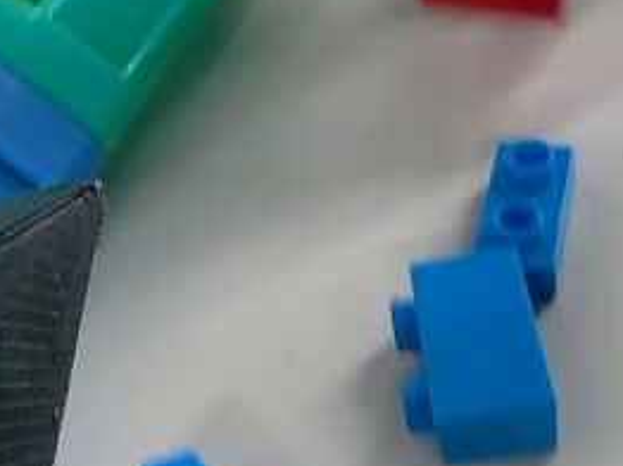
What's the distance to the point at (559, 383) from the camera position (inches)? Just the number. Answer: 6
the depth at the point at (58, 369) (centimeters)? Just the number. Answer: 9
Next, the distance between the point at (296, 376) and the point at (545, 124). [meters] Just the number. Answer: 0.08
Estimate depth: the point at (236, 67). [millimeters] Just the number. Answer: 241
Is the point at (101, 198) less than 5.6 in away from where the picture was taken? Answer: Yes.
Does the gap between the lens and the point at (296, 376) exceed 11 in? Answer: No.
